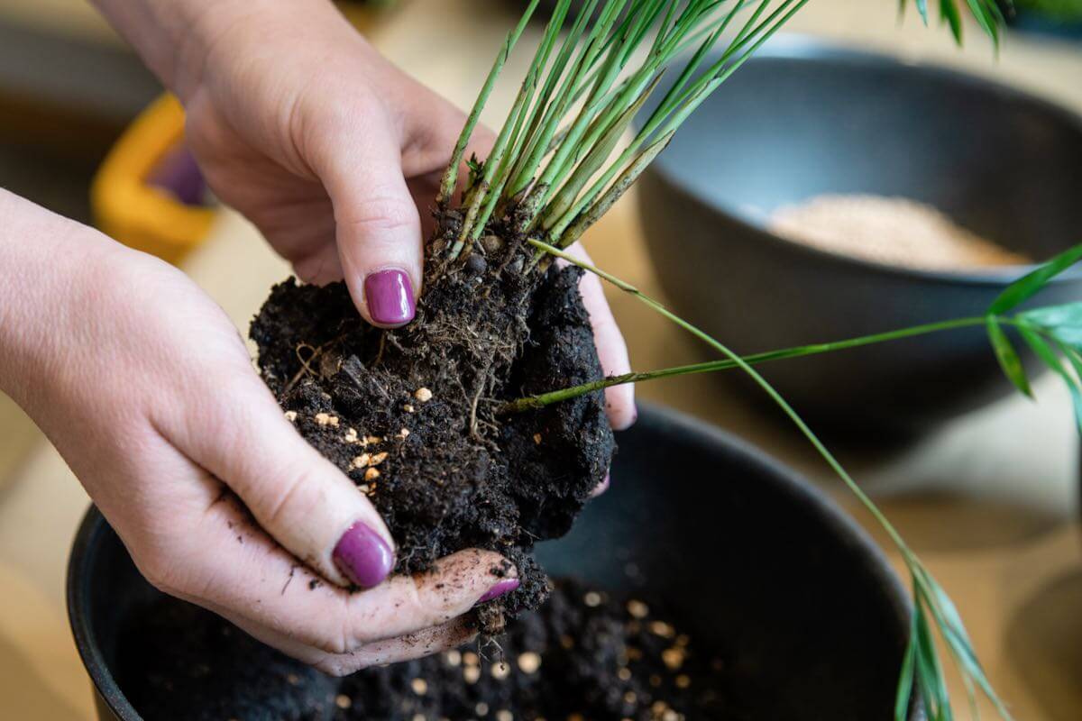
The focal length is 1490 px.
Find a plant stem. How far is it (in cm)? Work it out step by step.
Position in the image: (747, 359)
Edge pixels: (499, 411), (1011, 320)
Size in pixels = √((1011 − 499)² + (411 − 320)²) = 520 px
Physical size ≈ 13.0 cm
Depth = focal length × physical size ÷ size in pixels = 1490 × 13.0 ÷ 520 = 37.2 cm
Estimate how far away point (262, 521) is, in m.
0.35
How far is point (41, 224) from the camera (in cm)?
36.7
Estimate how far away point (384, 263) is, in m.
0.39
